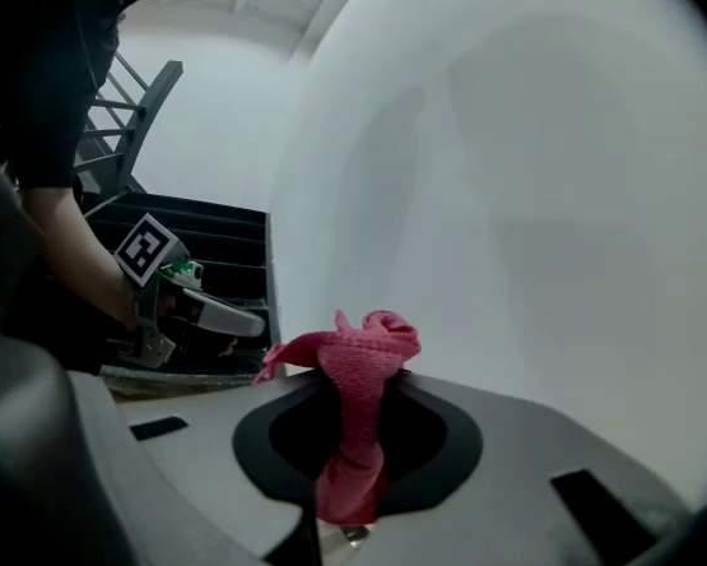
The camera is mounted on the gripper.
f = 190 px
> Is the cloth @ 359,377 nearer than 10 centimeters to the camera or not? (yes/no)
yes
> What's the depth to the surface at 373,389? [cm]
approx. 8.3 centimeters
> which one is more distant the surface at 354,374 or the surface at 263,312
the surface at 263,312
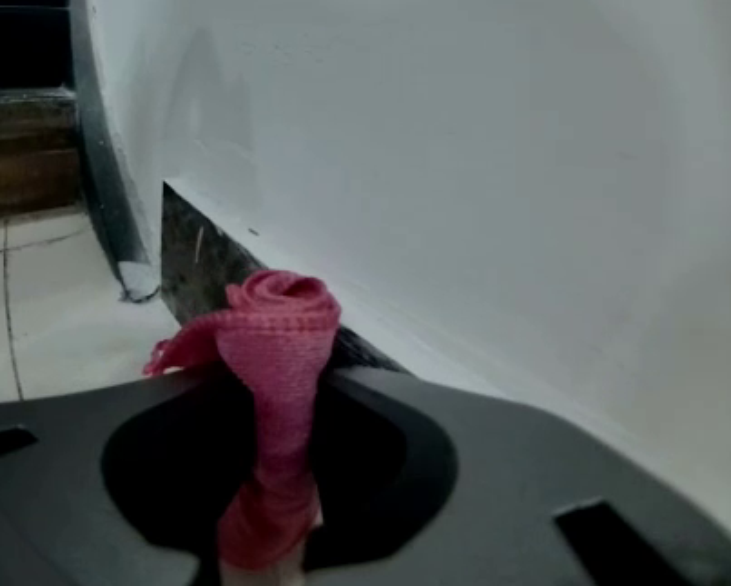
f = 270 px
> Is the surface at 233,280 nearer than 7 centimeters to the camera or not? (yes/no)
no
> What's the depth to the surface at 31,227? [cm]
approx. 16.1 centimeters
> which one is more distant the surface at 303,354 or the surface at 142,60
the surface at 142,60
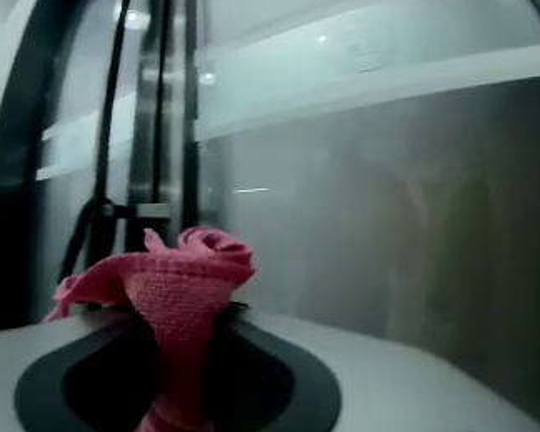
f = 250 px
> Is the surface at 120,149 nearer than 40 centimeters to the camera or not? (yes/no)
no
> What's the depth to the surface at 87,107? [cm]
approx. 65.0 centimeters
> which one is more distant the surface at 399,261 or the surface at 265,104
the surface at 265,104
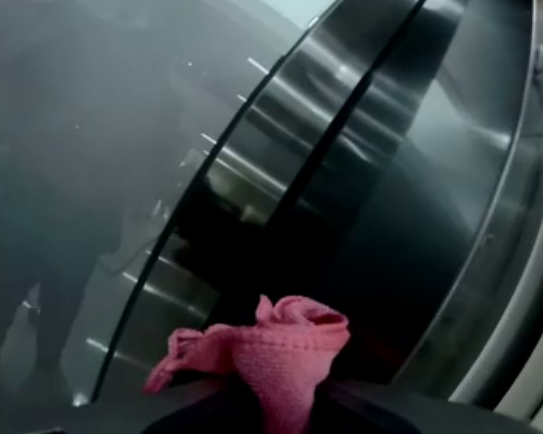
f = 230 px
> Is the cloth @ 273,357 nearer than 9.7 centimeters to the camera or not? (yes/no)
yes
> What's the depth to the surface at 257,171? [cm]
approx. 26.8 centimeters
